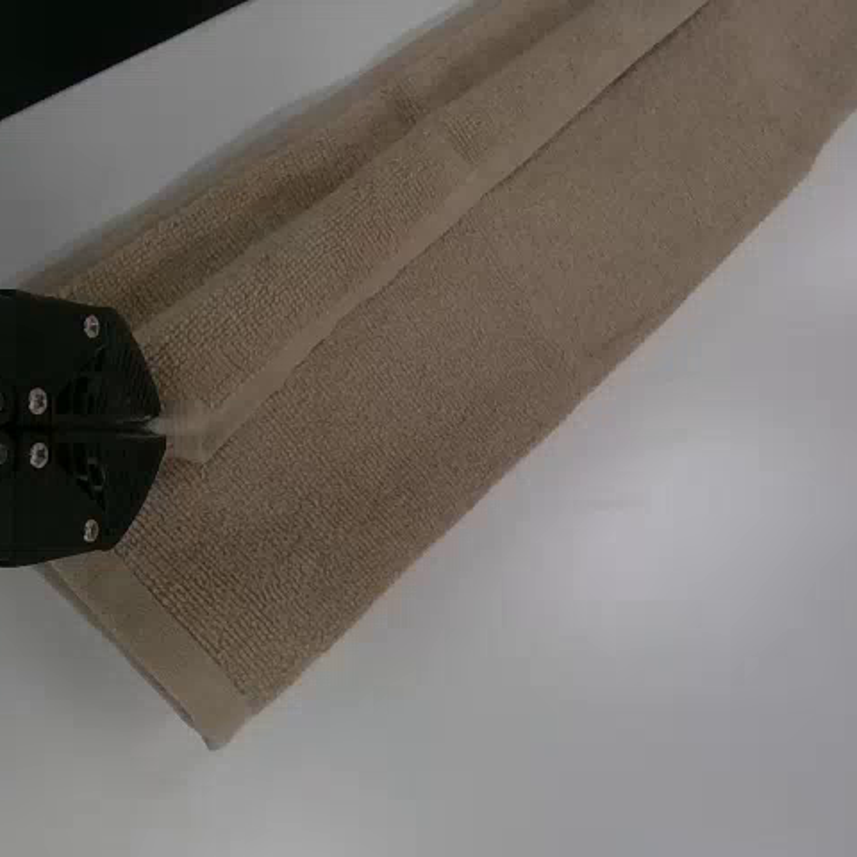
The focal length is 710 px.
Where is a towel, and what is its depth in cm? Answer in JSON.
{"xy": [443, 393], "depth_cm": 27.9}
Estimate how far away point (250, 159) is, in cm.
24.7
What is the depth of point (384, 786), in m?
0.267
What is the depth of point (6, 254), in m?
0.212
